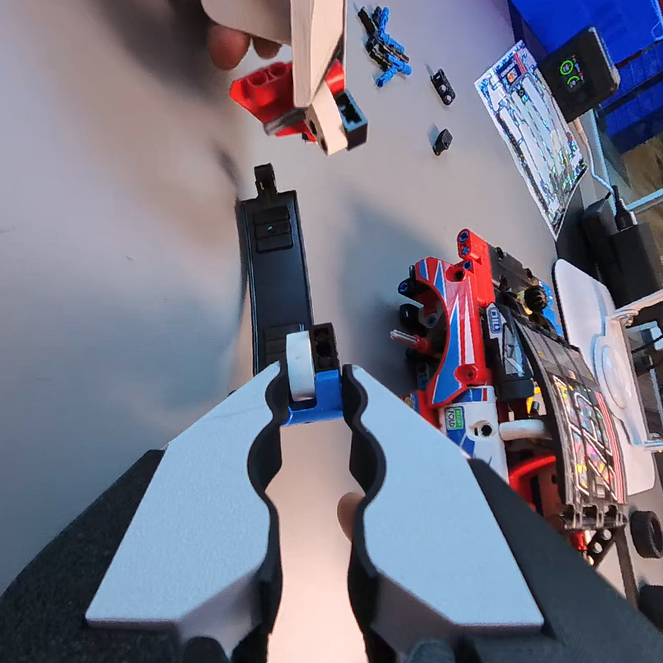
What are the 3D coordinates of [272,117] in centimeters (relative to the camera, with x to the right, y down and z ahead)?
(-2.2, -7.5, 18.0)

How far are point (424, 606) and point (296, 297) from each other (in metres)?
0.131

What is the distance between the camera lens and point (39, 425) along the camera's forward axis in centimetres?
11.9

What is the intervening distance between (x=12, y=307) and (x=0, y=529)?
0.061 m

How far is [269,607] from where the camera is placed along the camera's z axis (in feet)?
0.217

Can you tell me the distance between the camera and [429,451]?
0.093m

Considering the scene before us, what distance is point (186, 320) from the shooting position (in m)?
0.162

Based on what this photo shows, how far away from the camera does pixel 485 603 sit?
0.060 metres

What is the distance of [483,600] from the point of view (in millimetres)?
60

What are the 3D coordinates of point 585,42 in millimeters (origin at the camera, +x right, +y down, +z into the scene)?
(273, -298, 550)

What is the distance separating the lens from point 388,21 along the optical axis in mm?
351

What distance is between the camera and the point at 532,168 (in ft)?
1.538

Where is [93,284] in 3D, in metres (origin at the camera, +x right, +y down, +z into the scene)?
(-0.076, -0.013, 0.145)

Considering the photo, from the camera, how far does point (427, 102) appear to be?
35.5cm

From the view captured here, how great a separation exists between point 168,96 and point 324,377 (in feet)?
0.439
